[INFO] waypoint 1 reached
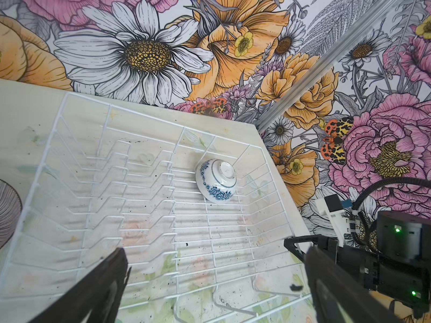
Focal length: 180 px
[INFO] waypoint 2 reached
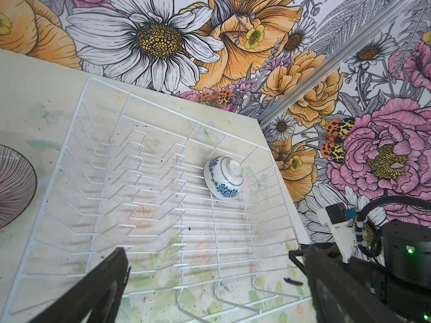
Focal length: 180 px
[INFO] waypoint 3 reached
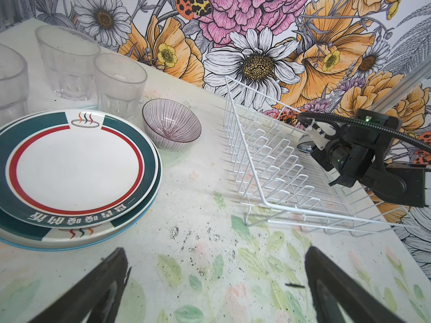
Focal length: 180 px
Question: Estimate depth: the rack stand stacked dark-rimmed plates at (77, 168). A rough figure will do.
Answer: The rack stand stacked dark-rimmed plates at (77, 168) sits about 25 centimetres away.

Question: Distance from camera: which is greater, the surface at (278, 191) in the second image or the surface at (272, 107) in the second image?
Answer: The surface at (272, 107) in the second image is farther.

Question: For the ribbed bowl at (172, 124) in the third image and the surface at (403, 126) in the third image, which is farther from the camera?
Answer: The surface at (403, 126) in the third image is the more distant one.

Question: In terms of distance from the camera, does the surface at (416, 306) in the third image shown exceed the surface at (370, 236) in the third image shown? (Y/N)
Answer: N

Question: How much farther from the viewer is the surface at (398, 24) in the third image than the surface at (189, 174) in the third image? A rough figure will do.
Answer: About 19 centimetres.

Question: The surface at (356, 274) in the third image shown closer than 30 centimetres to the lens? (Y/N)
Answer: N

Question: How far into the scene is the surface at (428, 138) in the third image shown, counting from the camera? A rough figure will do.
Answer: Approximately 62 centimetres.

